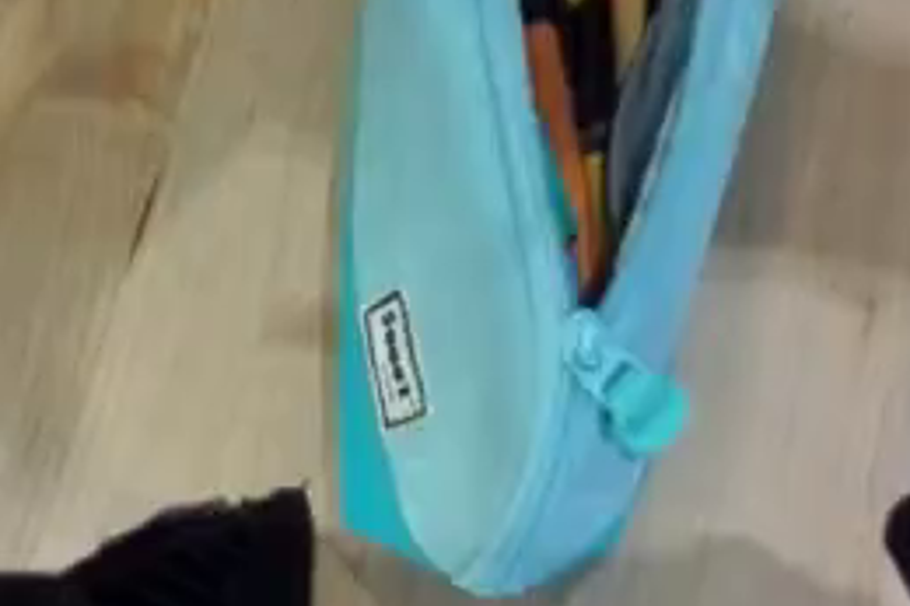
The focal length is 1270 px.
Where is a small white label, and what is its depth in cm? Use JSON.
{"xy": [390, 348], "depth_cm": 32.0}
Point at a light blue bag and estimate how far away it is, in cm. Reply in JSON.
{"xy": [509, 401], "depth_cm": 28.3}
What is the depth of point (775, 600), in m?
0.346
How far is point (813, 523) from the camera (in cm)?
34.9
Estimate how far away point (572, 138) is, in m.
0.344
